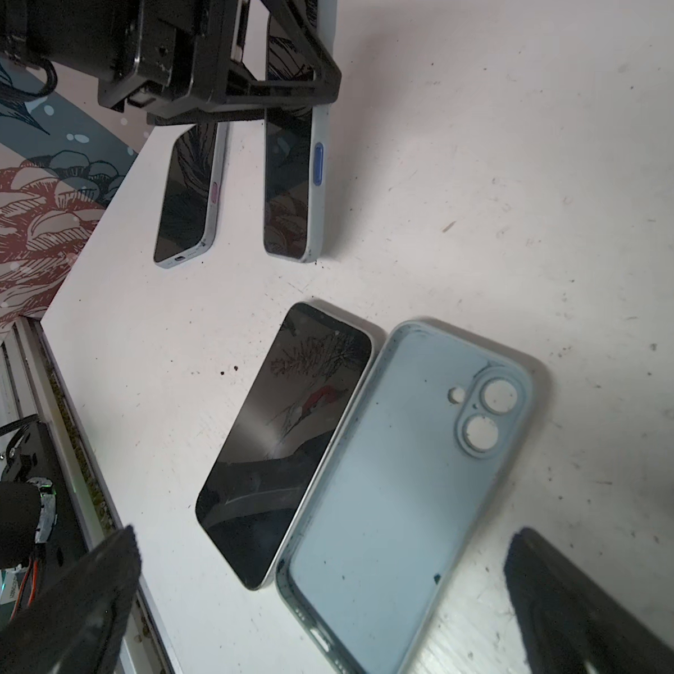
How much does the wrist need to advance for the fingertips to be even with the pale blue case near (368, 558)?
0.054 m

does the gripper need to shift right to line up with the bare phone near (196, 164)
No

On which side, left or right, of the fingers is the pale blue case near (368, 558)?
Right

wrist camera: gripper needs up or down to point at the bare phone near (196, 164)?
Up

Can you tell how far the bare phone near (196, 164) is from the camera?
0.366 m

Would moving the gripper 0.2 m in its pointing direction leave it still before the black phone near (309, 377)?
No

